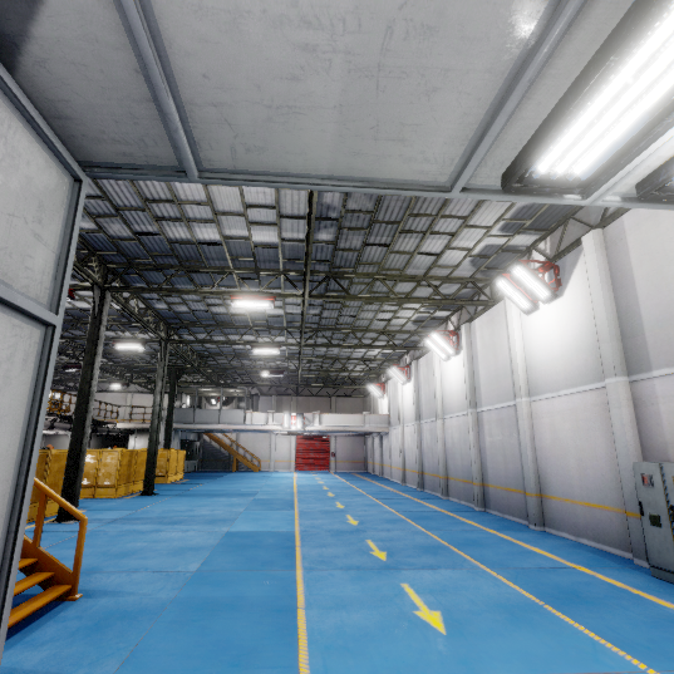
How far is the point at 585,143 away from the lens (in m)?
2.47

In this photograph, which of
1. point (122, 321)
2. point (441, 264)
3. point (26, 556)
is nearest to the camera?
point (26, 556)

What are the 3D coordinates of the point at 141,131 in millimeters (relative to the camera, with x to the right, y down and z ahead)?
(-1203, -1257, 2448)

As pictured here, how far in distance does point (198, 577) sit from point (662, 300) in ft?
36.4

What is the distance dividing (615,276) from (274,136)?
10.6 metres

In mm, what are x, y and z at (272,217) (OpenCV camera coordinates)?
(-1975, -3616, 12257)

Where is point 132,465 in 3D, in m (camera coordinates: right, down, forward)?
(-10.76, 6.72, 20.53)

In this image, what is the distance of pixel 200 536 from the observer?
10.8m

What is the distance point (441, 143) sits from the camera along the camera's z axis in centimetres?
258

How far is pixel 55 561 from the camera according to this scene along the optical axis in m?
6.34

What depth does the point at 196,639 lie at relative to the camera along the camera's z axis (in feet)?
16.4

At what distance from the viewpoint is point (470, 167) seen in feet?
8.91

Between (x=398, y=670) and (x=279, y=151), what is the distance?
5352mm

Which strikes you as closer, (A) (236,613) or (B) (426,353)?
(A) (236,613)

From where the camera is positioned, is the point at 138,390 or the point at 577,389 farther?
the point at 138,390

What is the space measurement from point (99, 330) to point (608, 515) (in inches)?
650

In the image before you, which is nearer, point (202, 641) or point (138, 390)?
point (202, 641)

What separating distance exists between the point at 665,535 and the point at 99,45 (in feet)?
35.6

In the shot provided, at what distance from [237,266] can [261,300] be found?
5.83 ft

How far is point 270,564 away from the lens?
837 cm

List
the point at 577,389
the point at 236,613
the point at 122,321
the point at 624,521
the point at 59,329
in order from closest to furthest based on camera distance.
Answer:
the point at 59,329 < the point at 236,613 < the point at 624,521 < the point at 577,389 < the point at 122,321

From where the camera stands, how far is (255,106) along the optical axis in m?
2.28

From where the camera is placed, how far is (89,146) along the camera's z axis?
256cm
